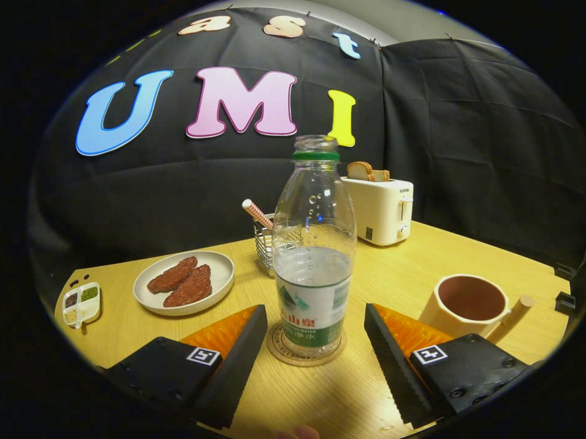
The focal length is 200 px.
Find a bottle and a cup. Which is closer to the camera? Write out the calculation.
Bottle: pixel (312, 235), depth ≈ 12.3 cm
Cup: pixel (464, 310), depth ≈ 15.4 cm
Comparison: 12.3 < 15.4
Closer: bottle
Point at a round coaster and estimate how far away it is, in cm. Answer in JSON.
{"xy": [285, 355], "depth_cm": 16.2}
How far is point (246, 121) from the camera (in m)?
0.480
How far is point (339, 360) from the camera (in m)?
0.162
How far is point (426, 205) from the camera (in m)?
0.948
